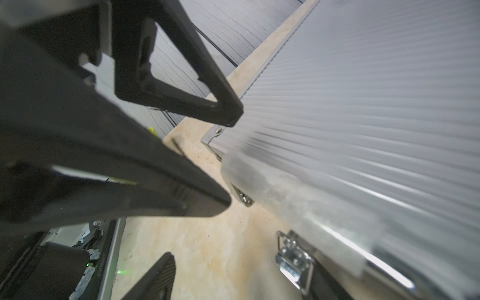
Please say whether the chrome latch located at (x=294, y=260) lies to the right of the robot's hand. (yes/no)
Yes
